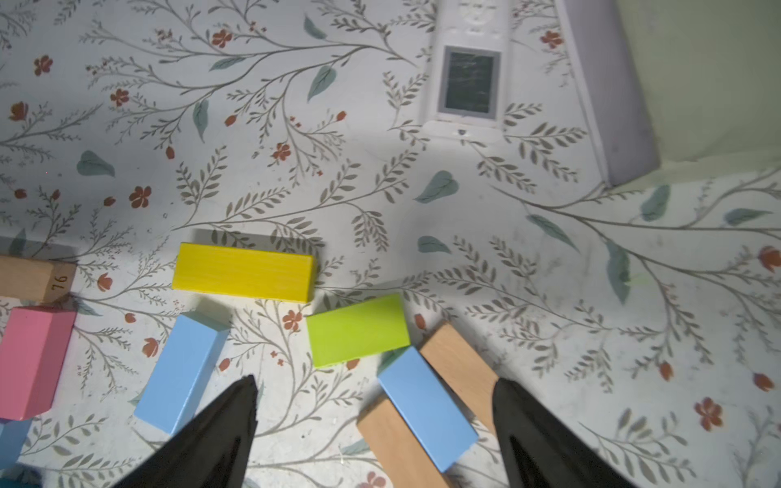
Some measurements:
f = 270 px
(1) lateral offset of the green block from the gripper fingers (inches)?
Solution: left 0.6 inches
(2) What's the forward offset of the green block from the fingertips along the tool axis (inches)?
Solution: 2.6 inches
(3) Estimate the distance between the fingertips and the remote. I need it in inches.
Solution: 7.6 inches
